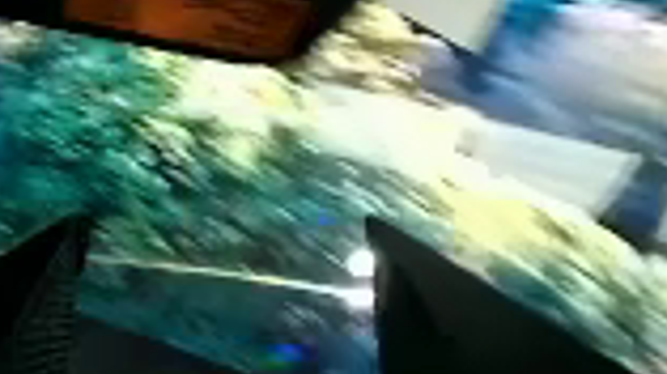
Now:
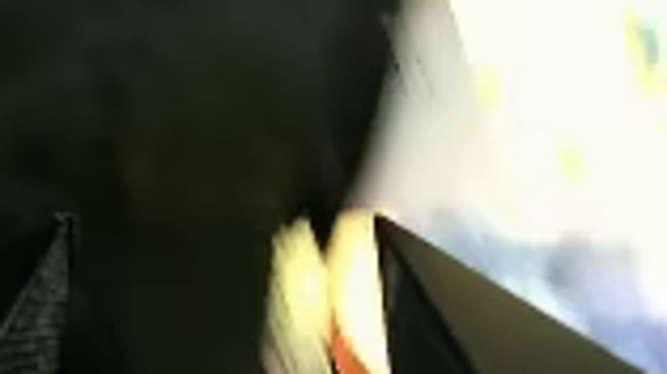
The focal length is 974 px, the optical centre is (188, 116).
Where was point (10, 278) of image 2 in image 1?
on the gripper
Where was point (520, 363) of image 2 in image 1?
on the gripper
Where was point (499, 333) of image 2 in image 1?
on the gripper
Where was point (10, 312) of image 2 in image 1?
on the gripper
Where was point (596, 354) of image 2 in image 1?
on the gripper
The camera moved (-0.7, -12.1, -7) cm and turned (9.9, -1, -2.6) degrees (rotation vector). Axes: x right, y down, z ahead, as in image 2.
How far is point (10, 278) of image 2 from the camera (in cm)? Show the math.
In image 1: it moves with the camera, so can't triangulate
Depth ~ 13.8 cm
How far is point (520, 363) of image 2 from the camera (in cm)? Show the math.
In image 1: it moves with the camera, so can't triangulate
Depth ~ 11.2 cm
